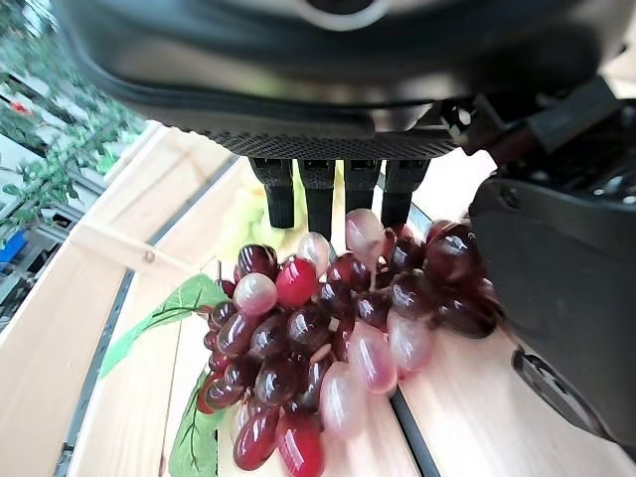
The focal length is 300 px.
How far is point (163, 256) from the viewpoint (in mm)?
380

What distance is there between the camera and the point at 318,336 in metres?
0.142

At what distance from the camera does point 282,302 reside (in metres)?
0.145

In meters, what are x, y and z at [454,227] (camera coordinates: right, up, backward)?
(0.053, 0.010, -0.132)

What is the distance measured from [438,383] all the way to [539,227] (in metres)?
0.115

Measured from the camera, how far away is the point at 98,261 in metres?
0.336

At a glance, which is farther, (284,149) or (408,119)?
(284,149)

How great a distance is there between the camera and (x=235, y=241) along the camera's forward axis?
30.4 cm

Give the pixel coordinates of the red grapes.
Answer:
(328,338)

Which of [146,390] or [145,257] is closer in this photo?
[146,390]

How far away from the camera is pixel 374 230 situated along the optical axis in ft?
0.469

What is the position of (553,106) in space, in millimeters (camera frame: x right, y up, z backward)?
(37, 24, -51)

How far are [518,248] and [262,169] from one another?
9.6cm

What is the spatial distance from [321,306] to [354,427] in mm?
54

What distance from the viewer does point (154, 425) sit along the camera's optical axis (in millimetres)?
240

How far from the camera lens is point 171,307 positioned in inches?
7.34

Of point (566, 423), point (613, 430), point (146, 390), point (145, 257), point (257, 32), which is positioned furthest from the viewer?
point (145, 257)

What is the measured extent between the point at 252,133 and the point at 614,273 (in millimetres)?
70
